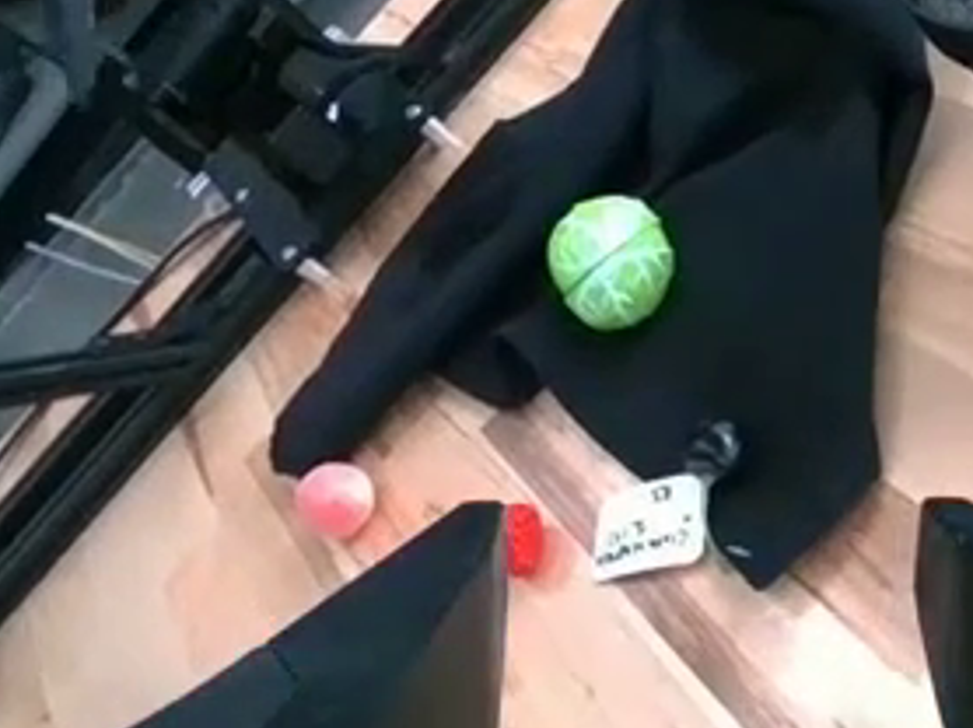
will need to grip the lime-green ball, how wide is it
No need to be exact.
approx. 5 centimeters
